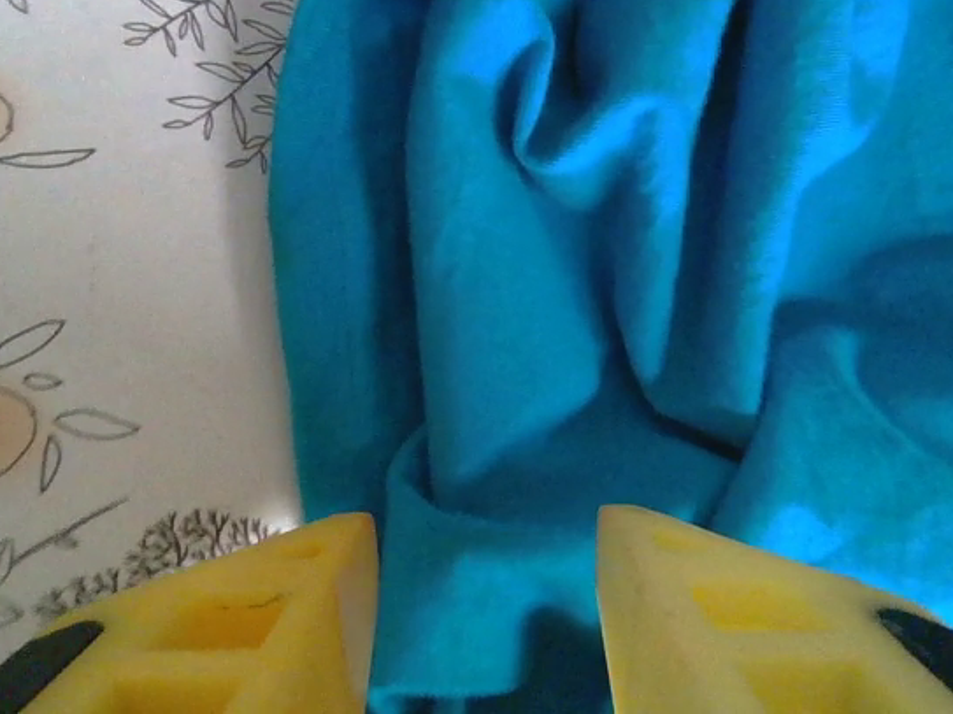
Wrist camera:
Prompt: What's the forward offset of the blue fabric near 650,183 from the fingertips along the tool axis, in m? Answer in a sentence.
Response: Ignoring sideways offset, the blue fabric near 650,183 is ahead of the fingertips along the gripper's pointing direction by 0.048 m.

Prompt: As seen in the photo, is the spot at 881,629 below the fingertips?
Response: Yes.

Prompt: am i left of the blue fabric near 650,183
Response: Yes

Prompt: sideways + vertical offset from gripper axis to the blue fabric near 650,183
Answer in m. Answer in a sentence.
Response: The alignment correction needed for the blue fabric near 650,183 in the end effector's frame is 0.029 m right and 0.037 m up.

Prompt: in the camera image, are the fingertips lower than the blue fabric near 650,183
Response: Yes.

